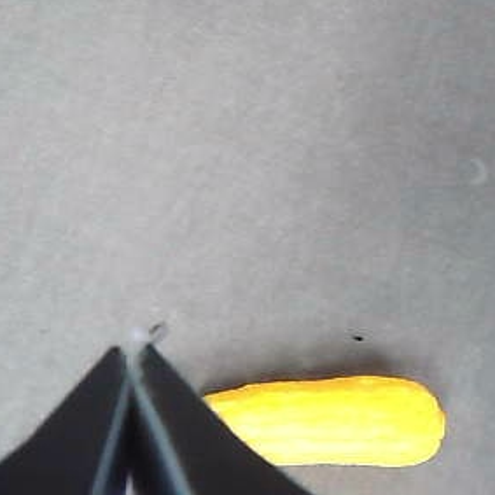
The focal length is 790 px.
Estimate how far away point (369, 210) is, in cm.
45.0
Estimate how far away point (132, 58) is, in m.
0.454
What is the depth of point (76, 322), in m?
0.421
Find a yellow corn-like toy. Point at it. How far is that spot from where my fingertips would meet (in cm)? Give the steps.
Where the fingertips would meet: pixel (134, 365), depth ≈ 13.4 cm
Yellow corn-like toy: pixel (359, 420), depth ≈ 38.6 cm
Ahead = object depth − fingertip depth = 38.6 − 13.4 = 25.2 cm
Right of the fingertips ≈ 11.0 cm
Down from the fingertips ≈ 7.6 cm
Total distance = √(ahead² + right² + down²) = √(25.2² + 11.0² + 7.6²) = 28.5 cm
